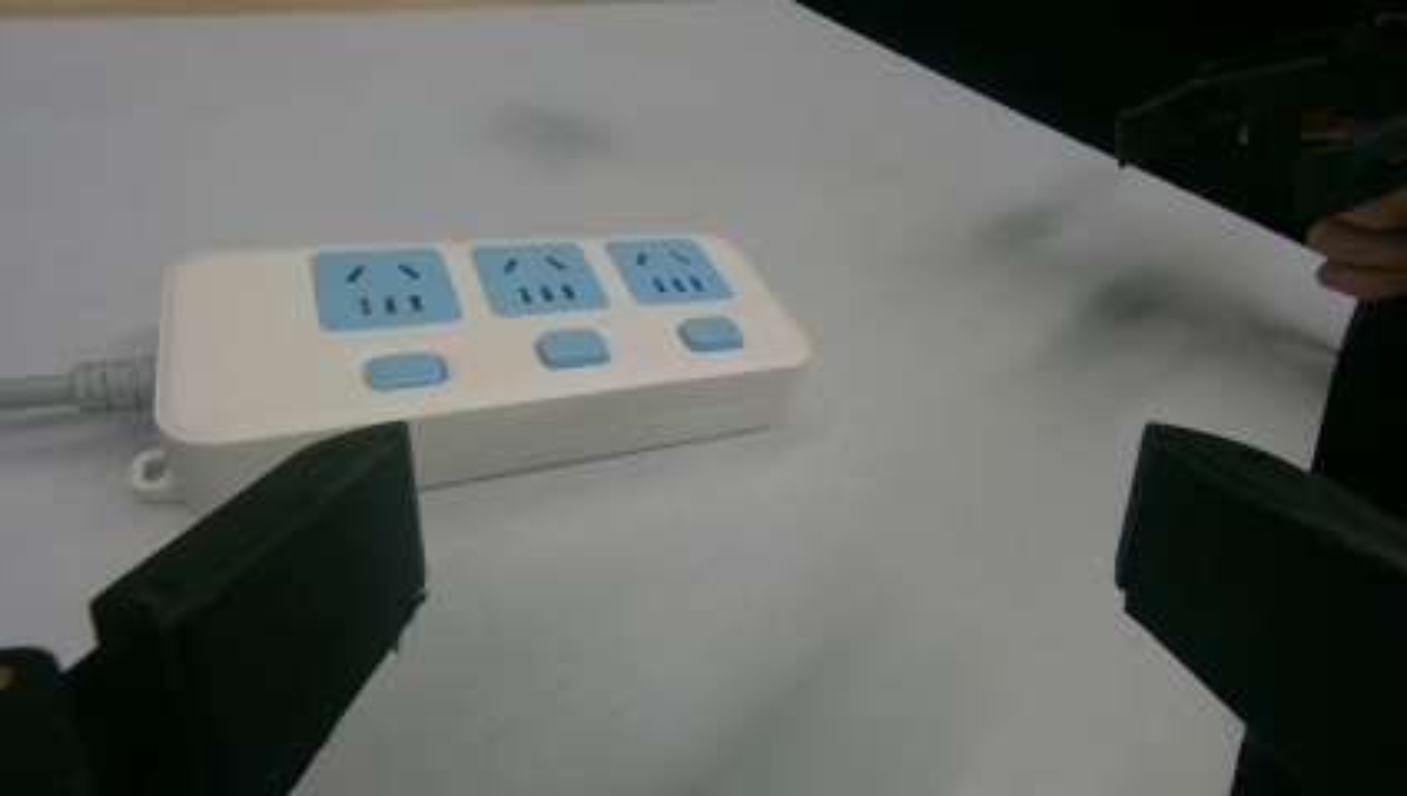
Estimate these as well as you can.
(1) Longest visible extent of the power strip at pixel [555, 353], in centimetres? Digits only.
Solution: 16.3
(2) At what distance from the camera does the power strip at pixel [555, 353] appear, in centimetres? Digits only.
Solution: 18.6
